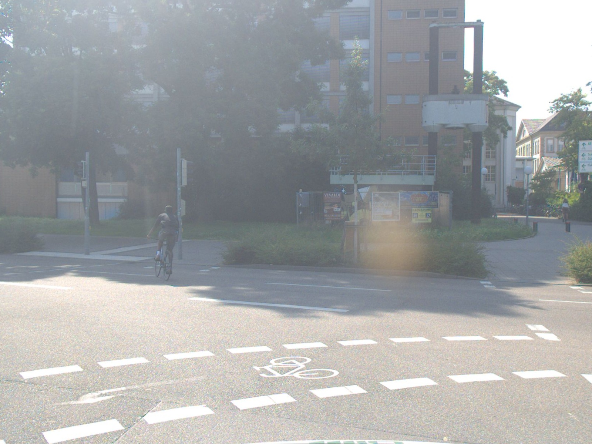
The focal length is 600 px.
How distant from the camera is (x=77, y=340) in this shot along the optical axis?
7.38 m

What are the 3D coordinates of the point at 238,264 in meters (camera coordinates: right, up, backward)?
(-1.70, -1.21, -17.88)

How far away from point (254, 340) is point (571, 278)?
1046 cm

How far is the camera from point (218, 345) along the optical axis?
279 inches

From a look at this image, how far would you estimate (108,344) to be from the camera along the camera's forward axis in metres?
7.18

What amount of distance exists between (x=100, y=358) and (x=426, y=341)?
152 inches

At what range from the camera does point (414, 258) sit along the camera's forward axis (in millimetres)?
16212

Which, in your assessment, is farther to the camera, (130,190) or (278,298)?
(130,190)

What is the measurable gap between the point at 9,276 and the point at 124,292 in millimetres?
4638

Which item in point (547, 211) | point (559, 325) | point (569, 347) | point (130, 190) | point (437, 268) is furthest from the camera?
point (547, 211)

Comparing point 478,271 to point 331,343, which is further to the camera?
point 478,271

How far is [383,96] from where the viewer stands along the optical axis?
5398 centimetres

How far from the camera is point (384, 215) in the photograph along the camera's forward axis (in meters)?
26.1

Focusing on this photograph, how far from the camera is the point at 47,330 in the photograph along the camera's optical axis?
7.99 m

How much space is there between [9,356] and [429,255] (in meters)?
11.5

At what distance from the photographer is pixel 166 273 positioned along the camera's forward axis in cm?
1487

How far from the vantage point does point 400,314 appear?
31.1 feet

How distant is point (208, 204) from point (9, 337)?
2647 centimetres

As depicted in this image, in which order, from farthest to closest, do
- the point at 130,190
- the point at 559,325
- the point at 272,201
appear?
the point at 130,190, the point at 272,201, the point at 559,325

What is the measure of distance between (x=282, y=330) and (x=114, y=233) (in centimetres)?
2311

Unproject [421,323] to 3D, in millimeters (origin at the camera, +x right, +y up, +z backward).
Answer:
(1843, -1418, -8692)

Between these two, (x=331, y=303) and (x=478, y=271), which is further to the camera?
(x=478, y=271)

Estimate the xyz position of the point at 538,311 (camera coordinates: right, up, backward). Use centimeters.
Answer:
(407, -144, -986)
